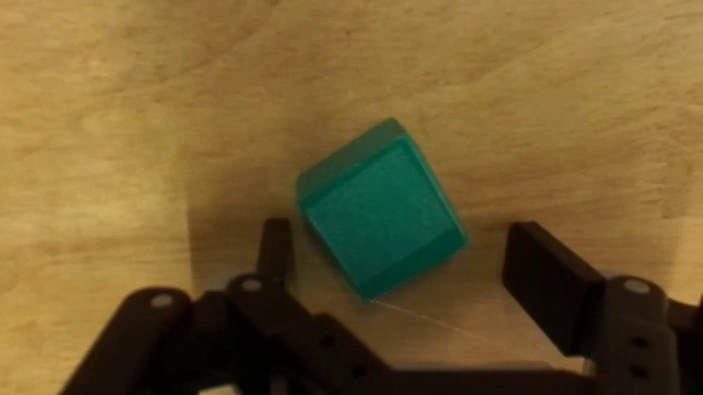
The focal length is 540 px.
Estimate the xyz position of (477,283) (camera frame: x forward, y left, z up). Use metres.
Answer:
(0.172, -0.039, -0.027)

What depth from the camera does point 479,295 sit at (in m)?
0.17

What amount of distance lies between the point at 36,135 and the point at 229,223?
0.06m

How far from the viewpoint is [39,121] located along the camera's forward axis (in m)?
0.15

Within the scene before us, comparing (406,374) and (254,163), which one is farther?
(254,163)

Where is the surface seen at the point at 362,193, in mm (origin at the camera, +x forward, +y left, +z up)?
(140, -3, 1)

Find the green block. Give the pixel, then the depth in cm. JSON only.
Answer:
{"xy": [382, 212], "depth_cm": 14.1}

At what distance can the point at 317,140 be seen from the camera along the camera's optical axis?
0.513 ft

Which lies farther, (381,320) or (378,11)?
(381,320)

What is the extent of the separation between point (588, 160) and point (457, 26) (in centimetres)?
5.6

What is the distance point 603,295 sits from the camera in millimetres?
123

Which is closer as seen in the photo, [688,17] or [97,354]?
[97,354]

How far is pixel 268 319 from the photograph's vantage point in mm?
104

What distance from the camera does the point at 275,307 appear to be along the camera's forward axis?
0.11 metres

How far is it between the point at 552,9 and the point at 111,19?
0.12 m

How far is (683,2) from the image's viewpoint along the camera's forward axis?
15.4cm

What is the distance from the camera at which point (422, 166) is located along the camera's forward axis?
0.455 feet

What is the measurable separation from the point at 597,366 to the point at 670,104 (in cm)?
10.2
